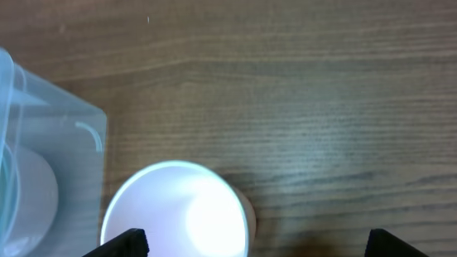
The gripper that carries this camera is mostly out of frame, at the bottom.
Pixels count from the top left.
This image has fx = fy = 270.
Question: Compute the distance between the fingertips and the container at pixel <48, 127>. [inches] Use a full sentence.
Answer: The straight-line distance between the gripper tips and the container at pixel <48, 127> is 6.3 in.

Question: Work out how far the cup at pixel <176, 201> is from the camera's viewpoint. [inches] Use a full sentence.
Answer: The camera sees the cup at pixel <176, 201> at a depth of 7.5 in.

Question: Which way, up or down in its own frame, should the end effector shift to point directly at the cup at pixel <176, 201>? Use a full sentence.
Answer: In the tool frame, the vertical direction toward the cup at pixel <176, 201> is down.

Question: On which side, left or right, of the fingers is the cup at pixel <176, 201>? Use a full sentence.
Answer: Compared with the jaws, the cup at pixel <176, 201> is off to the left.

